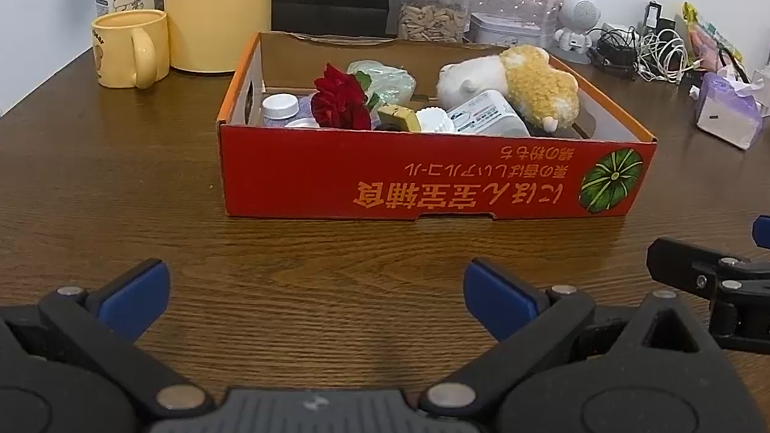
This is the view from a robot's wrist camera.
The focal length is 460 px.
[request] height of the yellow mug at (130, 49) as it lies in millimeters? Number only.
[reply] 76
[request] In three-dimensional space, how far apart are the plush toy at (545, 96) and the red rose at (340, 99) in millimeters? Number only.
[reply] 188
